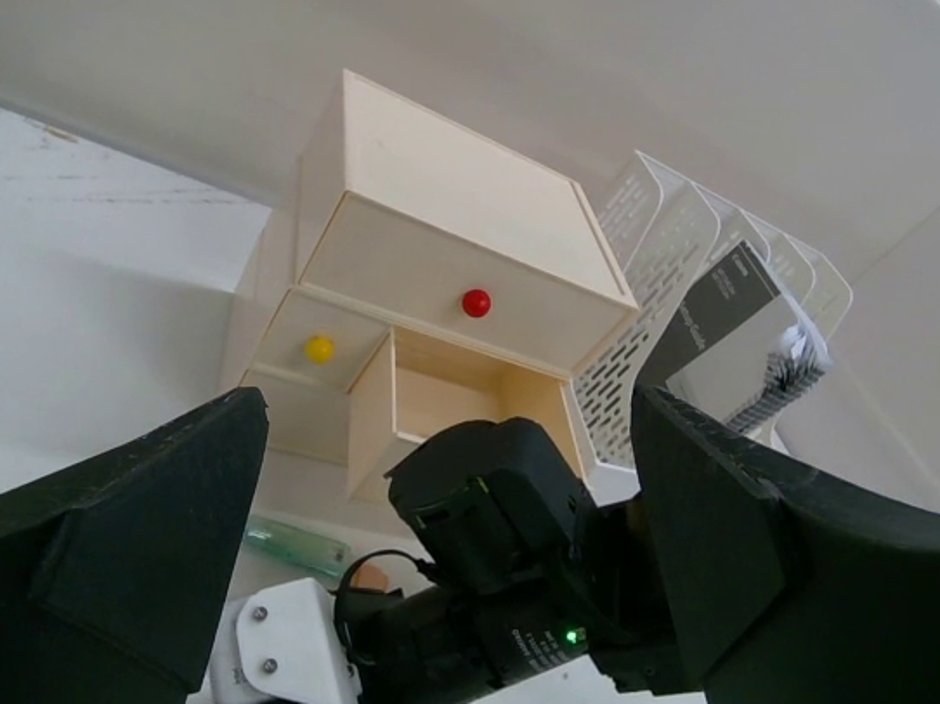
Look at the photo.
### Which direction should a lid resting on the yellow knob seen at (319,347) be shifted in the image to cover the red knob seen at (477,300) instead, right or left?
Right

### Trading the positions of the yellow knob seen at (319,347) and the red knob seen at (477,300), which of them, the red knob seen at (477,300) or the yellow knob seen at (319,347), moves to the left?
The red knob

